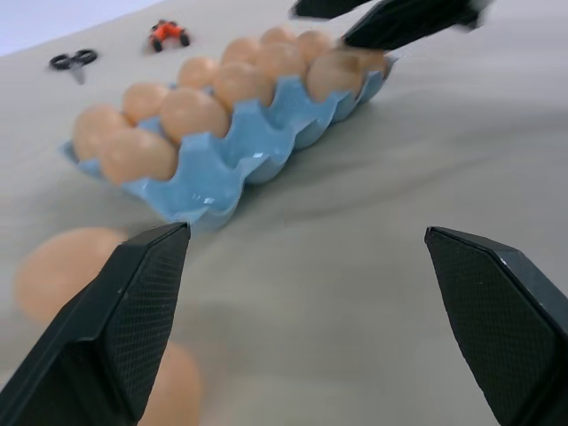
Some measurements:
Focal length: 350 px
front-most of point column 130, row 294, point column 149, row 89: point column 130, row 294
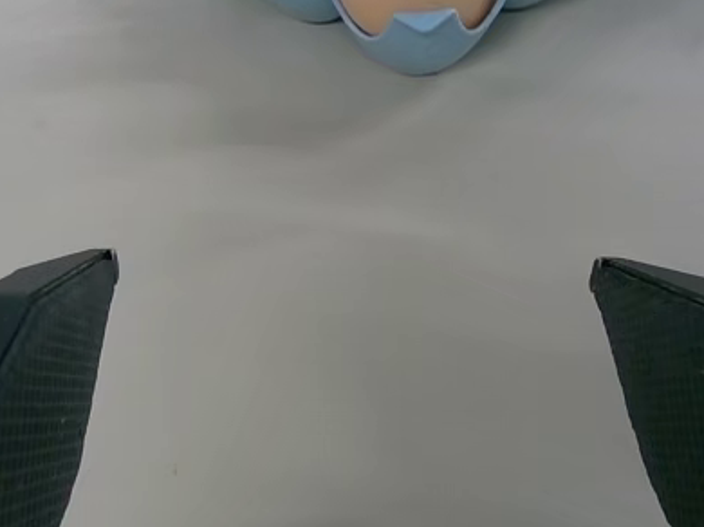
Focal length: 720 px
front-most of point column 152, row 85, point column 64, row 367: point column 64, row 367
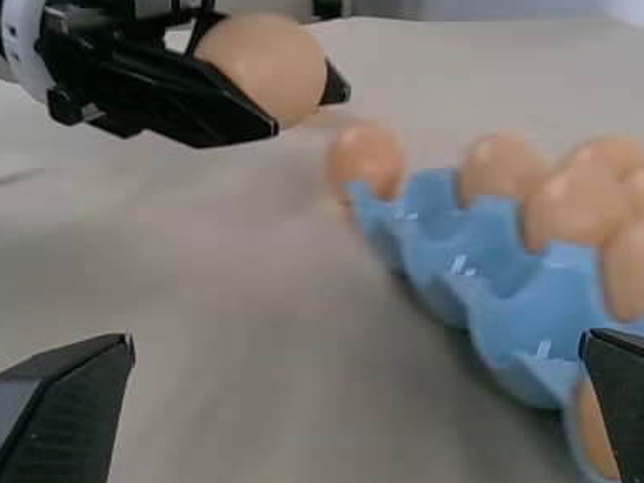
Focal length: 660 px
front-most of point column 182, row 418, point column 433, row 174: point column 182, row 418
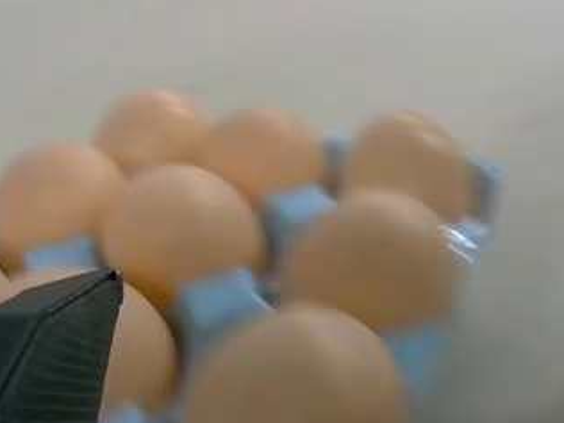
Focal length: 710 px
front-most of point column 22, row 345, point column 66, row 147: point column 22, row 345
